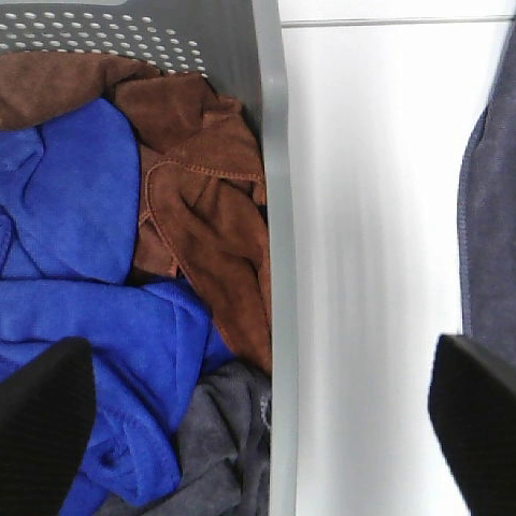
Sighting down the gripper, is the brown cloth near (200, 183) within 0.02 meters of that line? No.
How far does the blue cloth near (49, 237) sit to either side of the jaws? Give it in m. Left: 0.116 meters.
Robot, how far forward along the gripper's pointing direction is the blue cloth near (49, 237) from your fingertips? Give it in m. 0.178 meters.
